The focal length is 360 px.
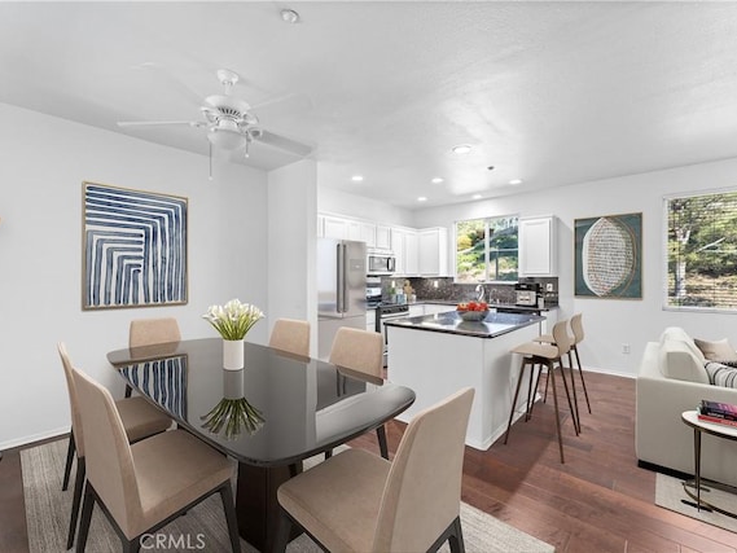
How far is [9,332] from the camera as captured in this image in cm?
259

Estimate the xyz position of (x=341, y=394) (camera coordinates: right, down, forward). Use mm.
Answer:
(-132, 550, 1658)

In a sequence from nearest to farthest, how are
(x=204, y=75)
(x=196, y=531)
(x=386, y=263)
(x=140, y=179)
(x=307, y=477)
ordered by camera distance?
(x=307, y=477) < (x=196, y=531) < (x=204, y=75) < (x=140, y=179) < (x=386, y=263)

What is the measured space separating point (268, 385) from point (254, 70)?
1912mm

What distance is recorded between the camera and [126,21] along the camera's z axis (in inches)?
69.4

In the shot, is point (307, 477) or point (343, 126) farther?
point (343, 126)

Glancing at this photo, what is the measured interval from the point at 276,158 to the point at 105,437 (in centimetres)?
326

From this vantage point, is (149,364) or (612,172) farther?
(612,172)

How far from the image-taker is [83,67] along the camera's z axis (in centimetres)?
214

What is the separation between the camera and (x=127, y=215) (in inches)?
125

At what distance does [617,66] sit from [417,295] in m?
5.10

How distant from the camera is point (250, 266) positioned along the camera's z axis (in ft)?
13.7

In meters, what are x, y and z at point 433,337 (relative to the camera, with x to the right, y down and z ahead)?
(0.55, 0.53, 3.12)

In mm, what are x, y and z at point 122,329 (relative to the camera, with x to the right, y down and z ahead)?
(-2263, 488, 3164)

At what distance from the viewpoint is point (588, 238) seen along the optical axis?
16.8 ft

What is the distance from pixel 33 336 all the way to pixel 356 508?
9.85 feet

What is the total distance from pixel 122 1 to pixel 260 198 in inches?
105

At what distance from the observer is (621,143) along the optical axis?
361 centimetres

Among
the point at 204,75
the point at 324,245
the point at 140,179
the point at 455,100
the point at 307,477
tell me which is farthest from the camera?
the point at 324,245

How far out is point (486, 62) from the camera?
2.20 metres

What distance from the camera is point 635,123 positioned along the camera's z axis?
10.4 feet

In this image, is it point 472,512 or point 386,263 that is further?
point 386,263

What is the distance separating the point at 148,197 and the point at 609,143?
178 inches
